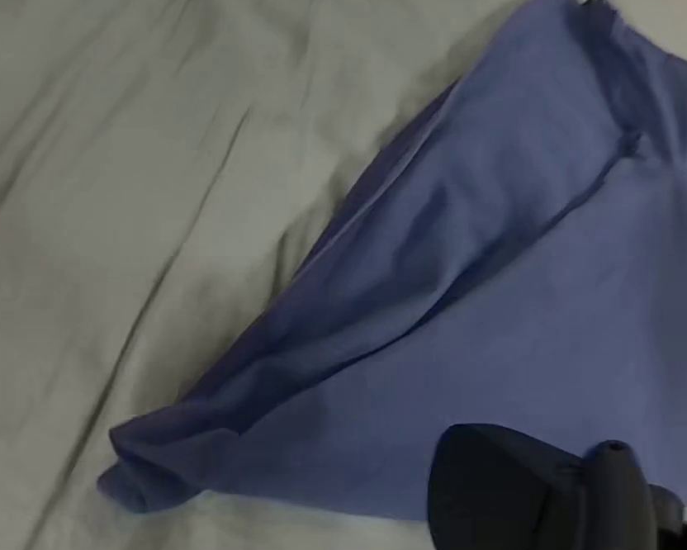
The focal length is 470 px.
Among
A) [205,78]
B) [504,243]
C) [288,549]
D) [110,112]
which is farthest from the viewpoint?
[504,243]

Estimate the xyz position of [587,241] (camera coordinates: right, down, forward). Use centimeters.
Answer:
(14.3, -1.4, 25.7)

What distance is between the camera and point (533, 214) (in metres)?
0.248

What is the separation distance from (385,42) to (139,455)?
0.796 feet

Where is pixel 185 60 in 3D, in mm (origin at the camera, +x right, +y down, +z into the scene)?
(-72, -103, 198)

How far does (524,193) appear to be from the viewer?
0.818 ft

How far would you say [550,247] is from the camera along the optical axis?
0.241 m

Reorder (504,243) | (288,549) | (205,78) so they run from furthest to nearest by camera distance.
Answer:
(504,243)
(205,78)
(288,549)

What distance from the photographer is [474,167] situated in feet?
0.786

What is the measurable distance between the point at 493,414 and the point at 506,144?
0.142m

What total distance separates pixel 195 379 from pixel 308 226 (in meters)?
0.077

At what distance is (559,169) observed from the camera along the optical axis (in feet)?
0.880

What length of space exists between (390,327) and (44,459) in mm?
138

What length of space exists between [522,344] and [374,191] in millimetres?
101

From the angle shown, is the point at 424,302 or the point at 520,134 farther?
the point at 520,134

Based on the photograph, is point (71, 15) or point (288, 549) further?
point (71, 15)

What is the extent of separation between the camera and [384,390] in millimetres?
183

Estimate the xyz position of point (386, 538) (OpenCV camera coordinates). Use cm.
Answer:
(2.3, 10.2, 17.0)

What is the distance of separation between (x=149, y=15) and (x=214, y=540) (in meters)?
0.241

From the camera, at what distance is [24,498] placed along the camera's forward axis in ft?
0.404

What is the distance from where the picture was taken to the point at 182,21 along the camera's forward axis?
0.206m

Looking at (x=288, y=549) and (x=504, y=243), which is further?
(x=504, y=243)

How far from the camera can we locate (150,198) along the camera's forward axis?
0.172m
